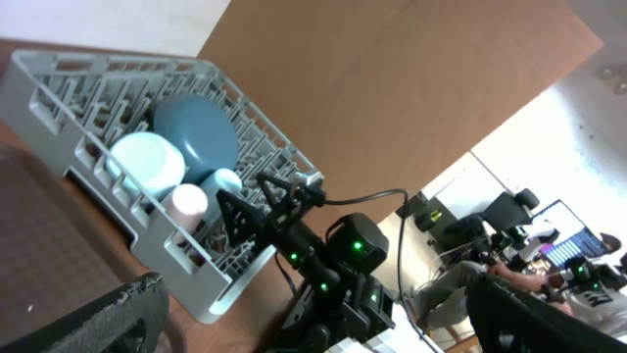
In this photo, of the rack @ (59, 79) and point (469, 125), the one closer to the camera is the rack @ (59, 79).
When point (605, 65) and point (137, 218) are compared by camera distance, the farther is point (605, 65).
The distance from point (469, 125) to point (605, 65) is 355.1 centimetres.
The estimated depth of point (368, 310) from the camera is 42.3 centimetres.
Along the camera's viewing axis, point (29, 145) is 47.8 centimetres out.
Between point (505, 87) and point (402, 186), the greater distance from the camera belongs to point (402, 186).
